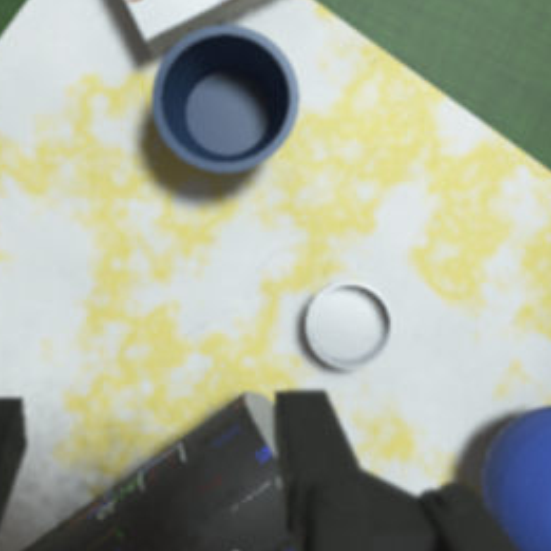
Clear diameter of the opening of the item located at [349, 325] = 3.4 cm
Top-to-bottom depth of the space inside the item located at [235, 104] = 4.5 cm
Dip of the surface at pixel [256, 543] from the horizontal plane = 14°
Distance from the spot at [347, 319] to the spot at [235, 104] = 10.7 cm
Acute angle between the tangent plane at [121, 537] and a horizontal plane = 39°
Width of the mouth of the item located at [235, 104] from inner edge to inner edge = 5.0 cm
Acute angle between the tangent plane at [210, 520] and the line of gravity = 75°
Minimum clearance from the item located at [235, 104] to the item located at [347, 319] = 6.1 cm
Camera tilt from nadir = 5°
